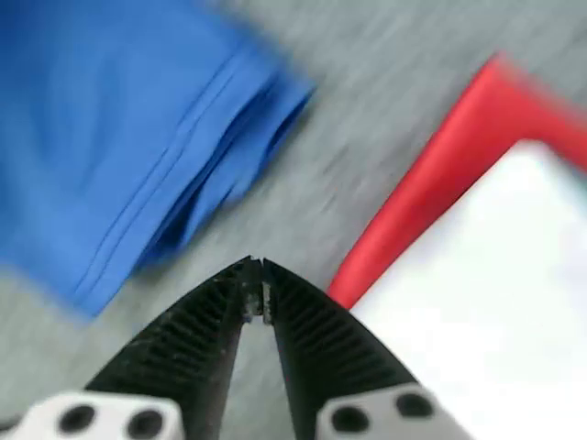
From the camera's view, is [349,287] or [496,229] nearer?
[496,229]

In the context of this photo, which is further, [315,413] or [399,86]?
[399,86]

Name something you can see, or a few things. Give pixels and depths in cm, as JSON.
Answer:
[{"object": "white shirt", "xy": [477, 275], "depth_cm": 16.8}, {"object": "blue shirt", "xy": [119, 137], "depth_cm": 17.4}]

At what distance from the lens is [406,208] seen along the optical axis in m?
0.191

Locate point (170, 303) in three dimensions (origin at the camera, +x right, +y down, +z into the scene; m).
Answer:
(-0.063, 0.048, 0.224)

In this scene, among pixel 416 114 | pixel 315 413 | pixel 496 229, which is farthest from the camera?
pixel 416 114

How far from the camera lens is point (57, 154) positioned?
0.598 ft

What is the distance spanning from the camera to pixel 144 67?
16.7 centimetres

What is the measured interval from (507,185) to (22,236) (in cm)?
20.8

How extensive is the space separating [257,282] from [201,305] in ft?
0.069

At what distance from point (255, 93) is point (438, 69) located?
8.1 cm

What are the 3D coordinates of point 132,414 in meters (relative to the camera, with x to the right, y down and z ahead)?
(-0.027, 0.035, 0.072)

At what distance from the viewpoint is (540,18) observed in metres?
0.174

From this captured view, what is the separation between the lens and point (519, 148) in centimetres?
16.0

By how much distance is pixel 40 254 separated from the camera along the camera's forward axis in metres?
0.188

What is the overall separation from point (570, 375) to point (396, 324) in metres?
0.089

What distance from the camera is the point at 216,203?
0.187 meters

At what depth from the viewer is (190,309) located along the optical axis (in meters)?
0.107
